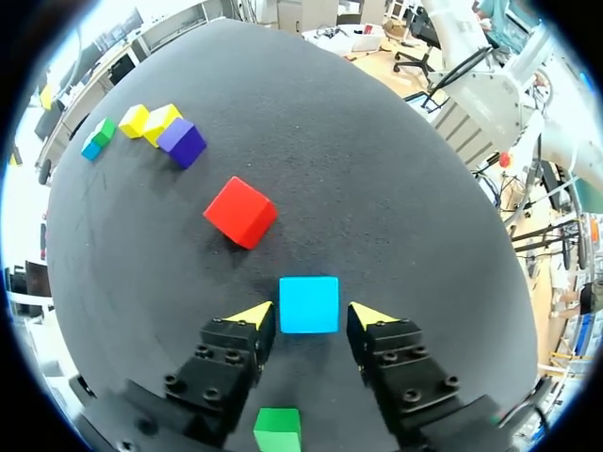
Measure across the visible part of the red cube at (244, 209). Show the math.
Actual span ≈ 3.1 cm
Endpoints: (225, 235), (258, 191)
Span in the image = sqrt((258 - 225)^2 + (235 - 191)^2) = 55 px
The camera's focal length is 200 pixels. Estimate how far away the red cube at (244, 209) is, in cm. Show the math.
Depth = focal length * actual span / span in the image = 200 * 3.1 / 55 = 11.3 cm
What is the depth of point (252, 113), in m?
0.158
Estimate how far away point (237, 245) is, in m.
0.132
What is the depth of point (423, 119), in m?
0.164
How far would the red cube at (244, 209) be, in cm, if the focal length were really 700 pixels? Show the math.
Depth = focal length * actual span / span in the image = 700 * 3.1 / 55 = 39.5 cm
